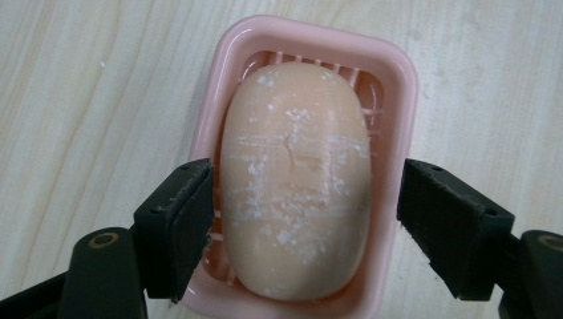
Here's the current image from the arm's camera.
| the spot at column 252, row 293 depth estimate | 0.117 metres |
| the pink dish located at column 397, row 65 depth estimate | 0.119 metres |
| the spot at column 452, row 132 depth estimate | 0.150 metres |
| the spot at column 460, row 295 depth estimate | 0.071 metres |
